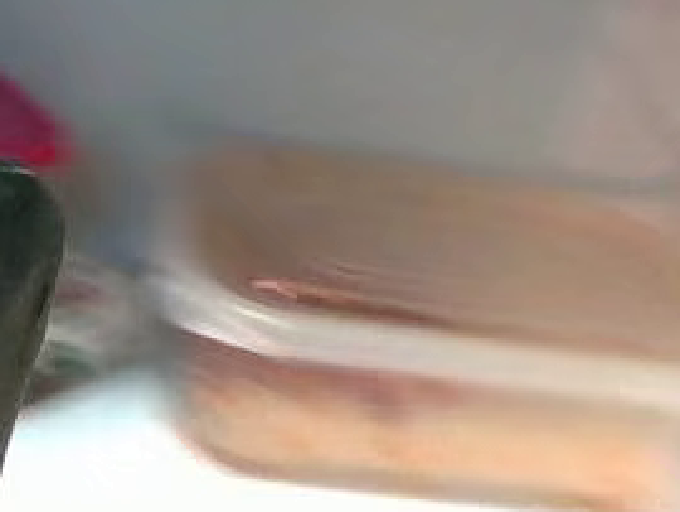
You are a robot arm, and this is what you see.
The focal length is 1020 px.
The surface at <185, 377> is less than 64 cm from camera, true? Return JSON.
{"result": true}
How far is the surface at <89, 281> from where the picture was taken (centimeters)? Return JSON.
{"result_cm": 32.6}
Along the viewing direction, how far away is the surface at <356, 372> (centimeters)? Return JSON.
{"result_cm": 26.7}
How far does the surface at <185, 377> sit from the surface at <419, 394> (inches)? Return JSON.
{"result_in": 2.5}
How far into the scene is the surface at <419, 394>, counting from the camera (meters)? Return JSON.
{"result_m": 0.273}
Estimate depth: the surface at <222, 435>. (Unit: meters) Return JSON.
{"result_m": 0.284}
